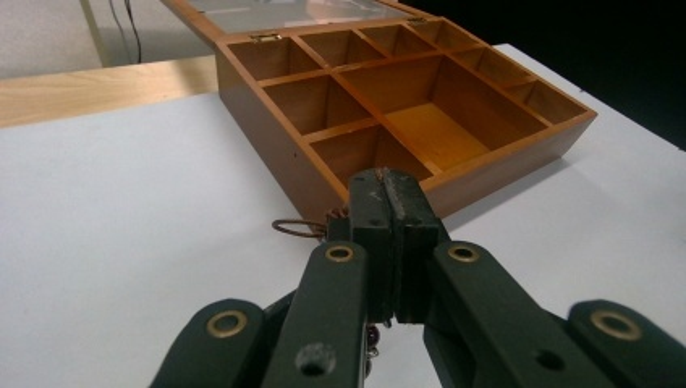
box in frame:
true
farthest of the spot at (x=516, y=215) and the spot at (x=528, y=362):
the spot at (x=516, y=215)
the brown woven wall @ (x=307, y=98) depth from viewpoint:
not in the image
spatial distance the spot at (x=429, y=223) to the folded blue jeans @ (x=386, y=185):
not visible
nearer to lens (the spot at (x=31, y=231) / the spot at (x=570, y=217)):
the spot at (x=31, y=231)
